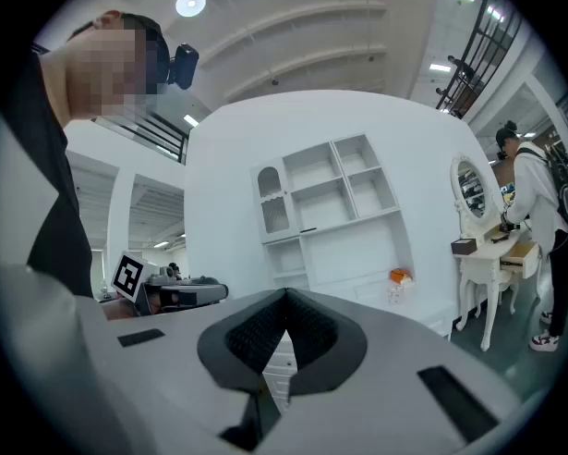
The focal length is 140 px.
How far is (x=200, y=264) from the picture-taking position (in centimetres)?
155.0

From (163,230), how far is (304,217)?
14.340 feet

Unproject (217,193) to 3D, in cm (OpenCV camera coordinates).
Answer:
(-79.7, -40.0, 156.1)

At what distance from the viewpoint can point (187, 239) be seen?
1703 millimetres

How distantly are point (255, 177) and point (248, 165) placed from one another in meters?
0.467

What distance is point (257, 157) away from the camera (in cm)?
142.0

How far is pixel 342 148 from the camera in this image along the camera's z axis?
3.294 feet

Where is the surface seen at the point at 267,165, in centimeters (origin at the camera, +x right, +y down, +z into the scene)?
(-13.8, -50.8, 107.5)

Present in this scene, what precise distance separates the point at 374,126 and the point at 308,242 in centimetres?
132.2

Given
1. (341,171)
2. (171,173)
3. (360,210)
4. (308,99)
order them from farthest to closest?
(171,173) → (308,99) → (360,210) → (341,171)

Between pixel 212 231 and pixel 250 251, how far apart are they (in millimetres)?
572

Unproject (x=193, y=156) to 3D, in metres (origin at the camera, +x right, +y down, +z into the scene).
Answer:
(-1.466, -1.128, 1.886)

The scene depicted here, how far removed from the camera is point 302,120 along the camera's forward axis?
1.295m

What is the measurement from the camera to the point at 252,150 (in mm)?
1459

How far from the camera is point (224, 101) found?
98.38 inches

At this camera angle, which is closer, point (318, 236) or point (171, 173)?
point (318, 236)

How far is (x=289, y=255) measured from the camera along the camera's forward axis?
47.54 inches

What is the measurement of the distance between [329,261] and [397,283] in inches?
21.40

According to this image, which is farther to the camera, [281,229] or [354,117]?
[354,117]

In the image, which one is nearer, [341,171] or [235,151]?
[341,171]

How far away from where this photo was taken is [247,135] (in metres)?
1.521

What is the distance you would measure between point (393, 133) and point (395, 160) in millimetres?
320

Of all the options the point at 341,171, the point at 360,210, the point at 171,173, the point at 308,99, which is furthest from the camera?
the point at 171,173
